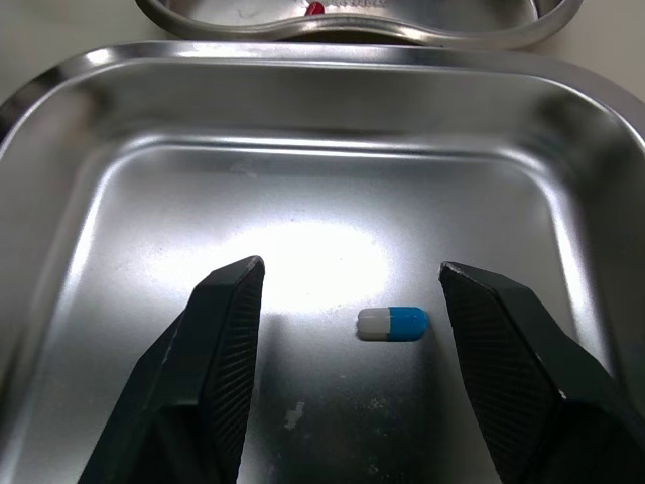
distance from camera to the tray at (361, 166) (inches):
5.6
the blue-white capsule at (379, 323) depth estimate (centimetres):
11.6
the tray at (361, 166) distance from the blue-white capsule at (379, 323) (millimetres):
57
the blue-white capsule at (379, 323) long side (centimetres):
2.0
